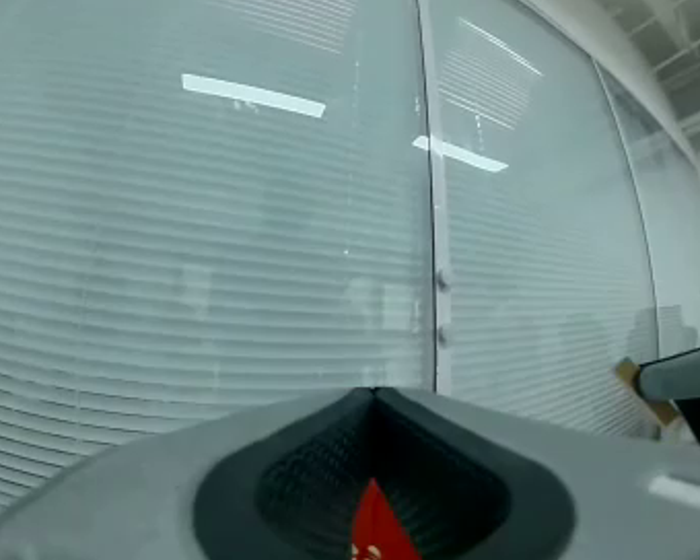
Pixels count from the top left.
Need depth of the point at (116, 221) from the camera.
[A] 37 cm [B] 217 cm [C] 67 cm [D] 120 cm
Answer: A
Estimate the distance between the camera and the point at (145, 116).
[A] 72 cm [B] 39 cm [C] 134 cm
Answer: B
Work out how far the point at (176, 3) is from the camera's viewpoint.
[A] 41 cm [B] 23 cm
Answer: A
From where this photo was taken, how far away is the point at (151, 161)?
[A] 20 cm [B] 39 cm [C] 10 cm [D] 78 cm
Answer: B
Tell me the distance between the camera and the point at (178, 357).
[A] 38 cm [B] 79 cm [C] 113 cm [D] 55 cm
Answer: A
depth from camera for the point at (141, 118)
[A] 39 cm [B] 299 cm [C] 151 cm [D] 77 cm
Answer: A
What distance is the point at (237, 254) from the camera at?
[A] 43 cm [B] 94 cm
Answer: A
